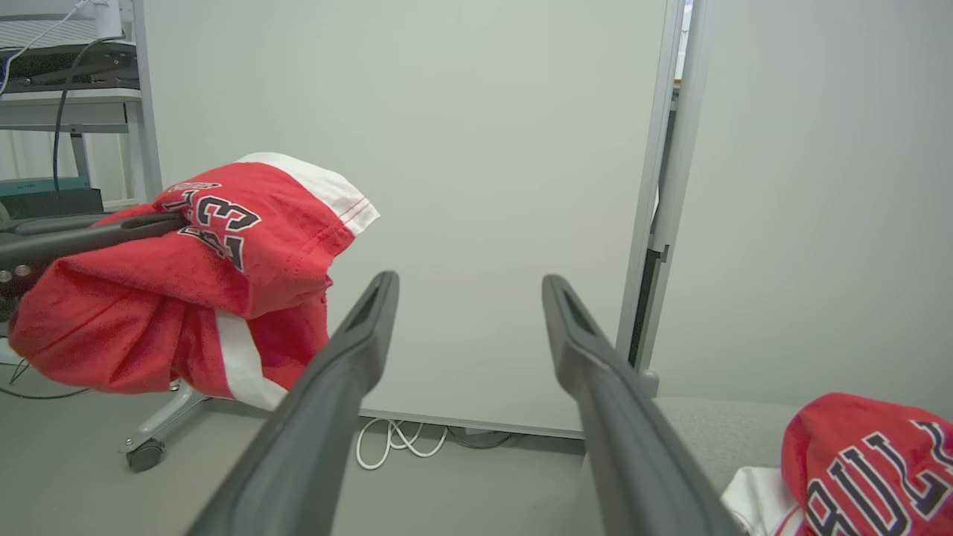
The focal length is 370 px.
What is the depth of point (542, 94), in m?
0.626
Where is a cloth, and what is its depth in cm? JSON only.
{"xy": [193, 304], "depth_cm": 17.0}
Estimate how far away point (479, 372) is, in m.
0.784
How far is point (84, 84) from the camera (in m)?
0.750
